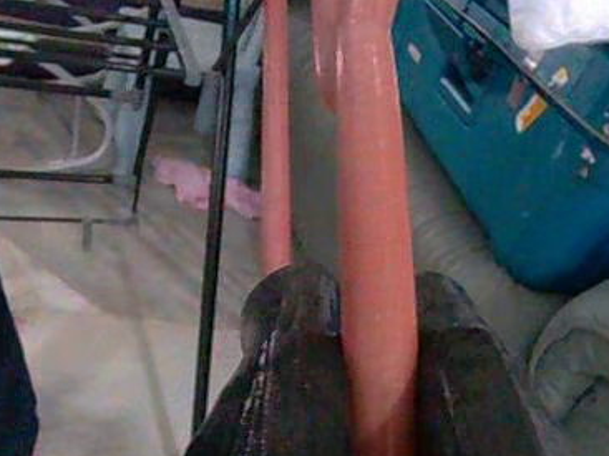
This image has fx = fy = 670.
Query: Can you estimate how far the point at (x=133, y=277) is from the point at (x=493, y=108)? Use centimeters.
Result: approx 70.9 cm
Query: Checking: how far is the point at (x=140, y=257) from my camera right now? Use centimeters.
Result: Depth: 125.7 cm.
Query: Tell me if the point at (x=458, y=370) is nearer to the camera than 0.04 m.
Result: No
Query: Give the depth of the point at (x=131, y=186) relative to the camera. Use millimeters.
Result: Maybe 1401 mm.
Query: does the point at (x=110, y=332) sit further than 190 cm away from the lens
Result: No
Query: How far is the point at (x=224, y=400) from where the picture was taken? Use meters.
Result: 0.064 m or so.
